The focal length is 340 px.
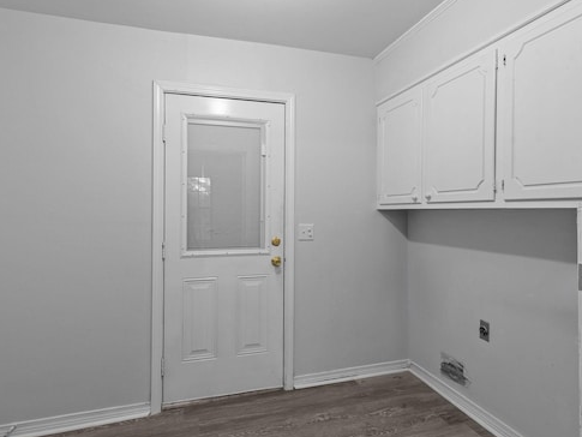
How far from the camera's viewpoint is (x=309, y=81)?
2554 mm

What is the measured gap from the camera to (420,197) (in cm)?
217

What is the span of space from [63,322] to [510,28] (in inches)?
112

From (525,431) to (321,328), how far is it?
4.31 ft

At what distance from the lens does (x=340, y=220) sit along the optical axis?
2.60 meters

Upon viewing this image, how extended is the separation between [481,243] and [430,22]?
1382 mm

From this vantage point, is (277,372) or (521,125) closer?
(521,125)

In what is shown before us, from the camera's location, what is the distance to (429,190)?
2096mm

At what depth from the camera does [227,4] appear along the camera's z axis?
201 cm

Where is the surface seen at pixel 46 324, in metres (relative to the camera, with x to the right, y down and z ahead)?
(-1.45, 0.63, 2.04)

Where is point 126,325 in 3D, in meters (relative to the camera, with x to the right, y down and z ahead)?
(-1.04, 0.68, 2.17)

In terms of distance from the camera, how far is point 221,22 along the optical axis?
219 cm

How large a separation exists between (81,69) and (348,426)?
2681mm

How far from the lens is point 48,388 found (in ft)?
6.64

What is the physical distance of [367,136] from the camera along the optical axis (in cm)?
267

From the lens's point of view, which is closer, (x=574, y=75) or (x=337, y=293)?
(x=574, y=75)

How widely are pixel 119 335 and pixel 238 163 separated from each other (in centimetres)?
135

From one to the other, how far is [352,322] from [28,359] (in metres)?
2.10

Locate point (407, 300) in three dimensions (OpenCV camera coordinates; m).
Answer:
(0.94, 0.66, 2.73)

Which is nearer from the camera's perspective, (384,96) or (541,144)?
(541,144)

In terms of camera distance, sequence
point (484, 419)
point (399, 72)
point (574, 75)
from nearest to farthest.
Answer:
point (574, 75), point (484, 419), point (399, 72)

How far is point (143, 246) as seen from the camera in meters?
2.21

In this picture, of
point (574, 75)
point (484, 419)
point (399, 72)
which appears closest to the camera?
point (574, 75)
